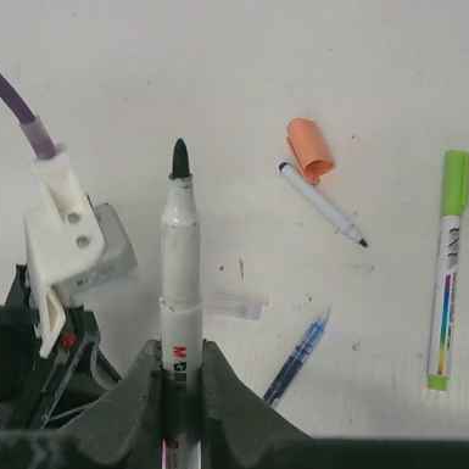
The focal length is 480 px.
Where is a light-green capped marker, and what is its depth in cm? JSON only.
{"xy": [450, 268], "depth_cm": 26.5}
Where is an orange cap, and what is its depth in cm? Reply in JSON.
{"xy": [310, 149], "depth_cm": 31.4}
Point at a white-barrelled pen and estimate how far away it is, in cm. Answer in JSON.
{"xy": [179, 262], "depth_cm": 9.9}
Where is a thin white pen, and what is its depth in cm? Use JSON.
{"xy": [323, 205], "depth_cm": 31.5}
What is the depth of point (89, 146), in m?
0.463
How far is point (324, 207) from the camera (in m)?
0.314
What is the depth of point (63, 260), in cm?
21.7
